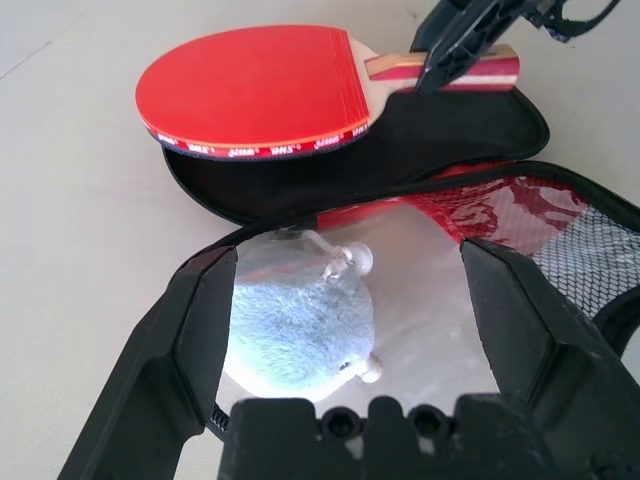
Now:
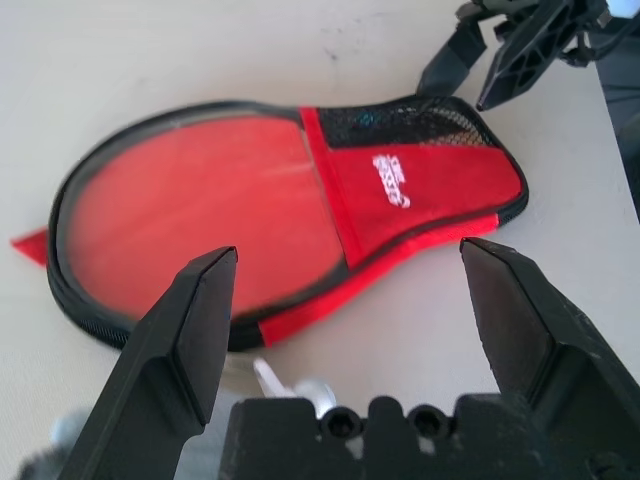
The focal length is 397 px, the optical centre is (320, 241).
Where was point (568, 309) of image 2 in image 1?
on the gripper
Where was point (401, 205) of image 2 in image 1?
moved
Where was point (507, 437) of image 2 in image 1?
on the gripper
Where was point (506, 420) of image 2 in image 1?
on the gripper
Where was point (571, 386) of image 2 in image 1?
on the gripper
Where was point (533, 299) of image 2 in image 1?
on the gripper
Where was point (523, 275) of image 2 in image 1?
on the gripper
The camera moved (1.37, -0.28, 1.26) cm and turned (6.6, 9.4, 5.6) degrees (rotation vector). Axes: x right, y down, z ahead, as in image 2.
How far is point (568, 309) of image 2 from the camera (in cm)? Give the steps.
Same point in image 1: it moves with the camera, so can't triangulate
Estimated depth ≈ 8.3 cm
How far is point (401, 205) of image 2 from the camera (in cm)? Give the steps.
Same point in image 1: it moved, so can't triangulate
Estimated depth ≈ 24.4 cm
